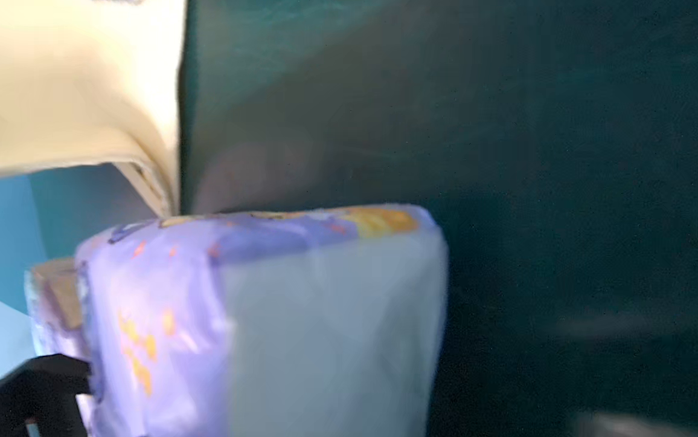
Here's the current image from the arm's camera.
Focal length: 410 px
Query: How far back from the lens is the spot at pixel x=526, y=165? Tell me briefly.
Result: 8.6 cm.
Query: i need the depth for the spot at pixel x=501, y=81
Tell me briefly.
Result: It's 8.6 cm away.
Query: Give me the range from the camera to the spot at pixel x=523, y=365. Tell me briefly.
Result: Maybe 9.2 cm.
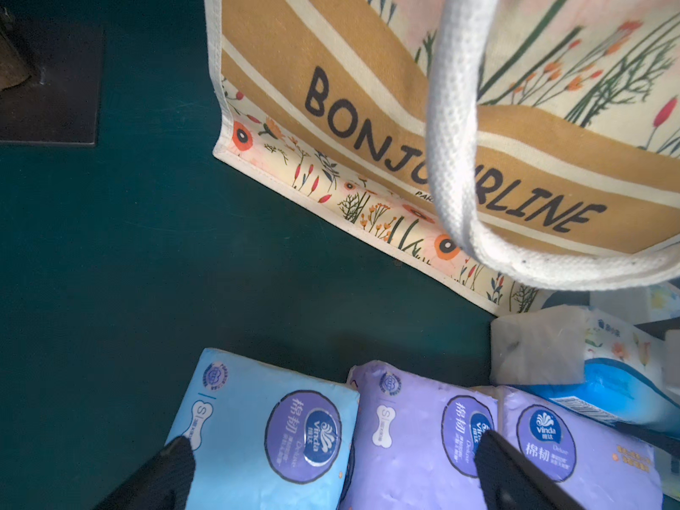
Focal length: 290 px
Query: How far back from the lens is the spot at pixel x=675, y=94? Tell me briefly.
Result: 12.0 cm.
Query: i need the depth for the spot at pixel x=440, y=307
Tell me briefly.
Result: It's 27.6 cm away.
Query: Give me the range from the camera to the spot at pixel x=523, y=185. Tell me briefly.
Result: Maybe 17.0 cm.
